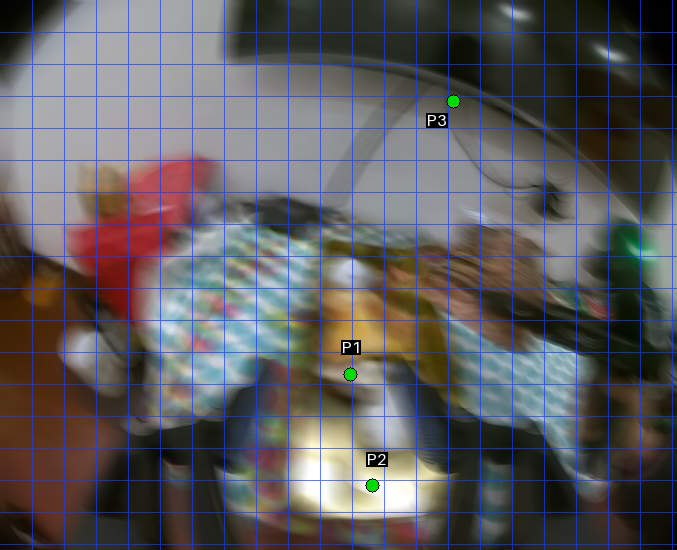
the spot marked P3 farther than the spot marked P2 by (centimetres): 13.1
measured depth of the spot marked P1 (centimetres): 22.3
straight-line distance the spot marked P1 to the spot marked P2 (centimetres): 11.3
